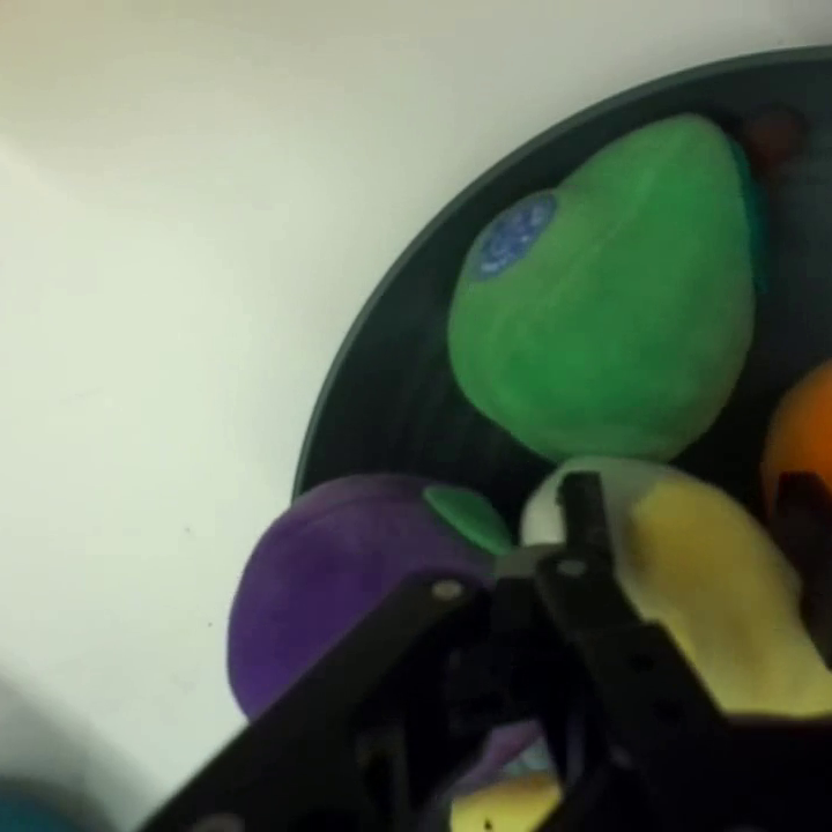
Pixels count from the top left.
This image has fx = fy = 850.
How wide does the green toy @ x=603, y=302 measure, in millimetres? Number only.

62

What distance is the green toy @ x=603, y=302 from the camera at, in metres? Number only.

0.163

